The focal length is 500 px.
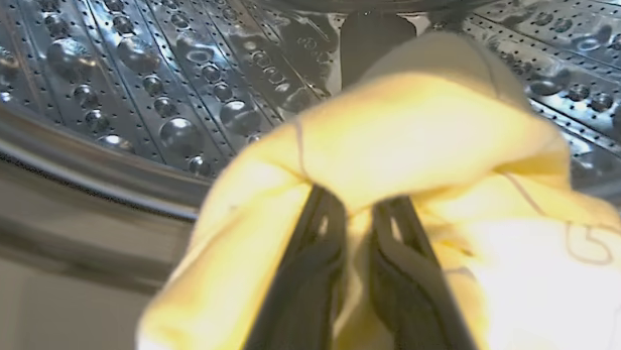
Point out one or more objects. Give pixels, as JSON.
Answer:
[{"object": "steel drum", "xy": [119, 51]}]

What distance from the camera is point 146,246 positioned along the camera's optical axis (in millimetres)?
175

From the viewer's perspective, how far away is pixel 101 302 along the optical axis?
0.15m

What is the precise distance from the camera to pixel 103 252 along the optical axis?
0.540ft

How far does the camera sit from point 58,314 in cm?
14.5

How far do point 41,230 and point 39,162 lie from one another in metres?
0.02

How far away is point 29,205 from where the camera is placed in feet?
0.51

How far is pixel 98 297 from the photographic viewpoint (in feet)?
0.51

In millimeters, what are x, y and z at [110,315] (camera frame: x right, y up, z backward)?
(-58, -40, -155)

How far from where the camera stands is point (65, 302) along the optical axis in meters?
0.15

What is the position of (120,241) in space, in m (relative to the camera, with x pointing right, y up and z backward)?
(-0.061, -0.021, -0.170)

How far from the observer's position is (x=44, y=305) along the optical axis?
144 millimetres
